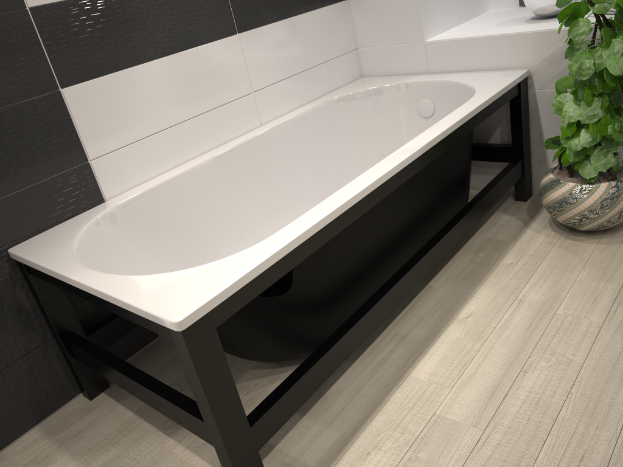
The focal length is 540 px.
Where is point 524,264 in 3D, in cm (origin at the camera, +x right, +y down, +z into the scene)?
(92, 21, 232)

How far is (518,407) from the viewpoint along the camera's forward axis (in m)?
1.65

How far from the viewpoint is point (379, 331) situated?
83.5 inches

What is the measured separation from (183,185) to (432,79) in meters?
1.43

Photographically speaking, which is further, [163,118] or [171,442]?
[163,118]

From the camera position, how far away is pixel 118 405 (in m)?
2.05

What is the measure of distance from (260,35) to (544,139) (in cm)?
152

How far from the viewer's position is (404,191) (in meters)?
2.07

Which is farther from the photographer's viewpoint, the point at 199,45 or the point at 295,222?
the point at 199,45

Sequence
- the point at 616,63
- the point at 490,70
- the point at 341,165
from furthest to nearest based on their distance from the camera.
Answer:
the point at 341,165 > the point at 490,70 > the point at 616,63

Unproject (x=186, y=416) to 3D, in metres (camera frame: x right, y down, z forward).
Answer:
(-0.35, 0.57, 1.52)

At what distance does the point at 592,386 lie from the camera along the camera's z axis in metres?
1.66

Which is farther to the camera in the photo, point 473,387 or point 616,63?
point 616,63

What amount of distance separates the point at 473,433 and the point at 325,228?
0.75 meters

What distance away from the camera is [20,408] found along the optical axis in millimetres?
1981

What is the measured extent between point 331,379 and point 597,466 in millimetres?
855

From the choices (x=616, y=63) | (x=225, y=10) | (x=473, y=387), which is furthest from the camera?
(x=225, y=10)

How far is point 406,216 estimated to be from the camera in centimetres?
213

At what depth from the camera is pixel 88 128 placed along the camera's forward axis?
204 cm

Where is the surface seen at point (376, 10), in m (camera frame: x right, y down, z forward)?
(0.37, -1.15, 3.02)

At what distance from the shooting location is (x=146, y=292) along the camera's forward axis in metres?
1.38

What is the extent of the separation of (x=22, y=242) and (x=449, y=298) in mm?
1634

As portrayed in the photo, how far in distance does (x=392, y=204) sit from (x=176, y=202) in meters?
0.90
